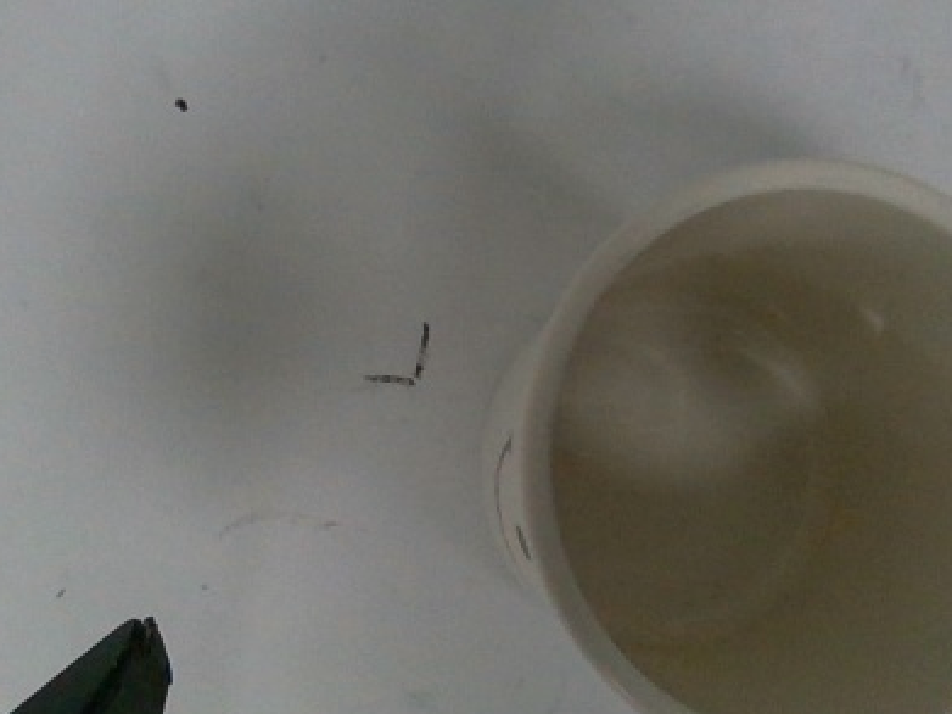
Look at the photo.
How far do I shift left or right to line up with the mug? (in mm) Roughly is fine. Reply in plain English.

73mm right or so.

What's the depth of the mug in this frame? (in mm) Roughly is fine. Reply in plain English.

It's roughly 232mm from the lens.

